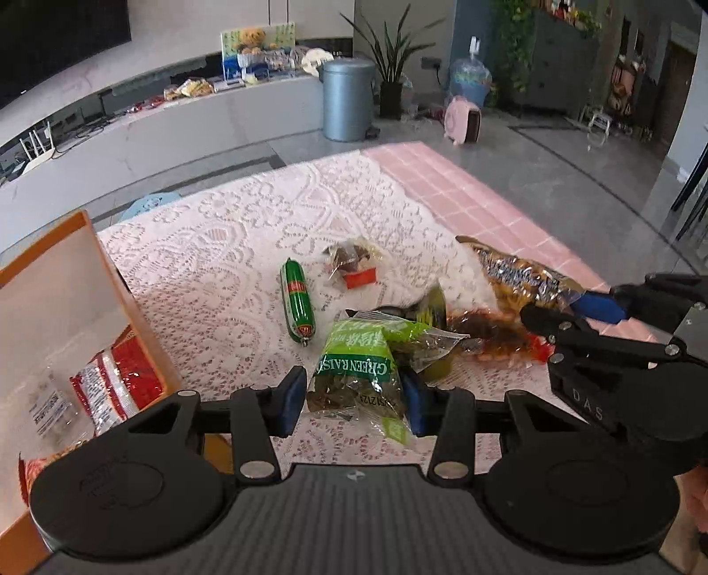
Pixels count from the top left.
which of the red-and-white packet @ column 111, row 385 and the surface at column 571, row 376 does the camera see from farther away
Farther: the red-and-white packet @ column 111, row 385

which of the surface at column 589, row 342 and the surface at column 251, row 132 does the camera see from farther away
Farther: the surface at column 251, row 132

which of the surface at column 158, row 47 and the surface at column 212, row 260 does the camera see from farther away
Farther: the surface at column 158, row 47

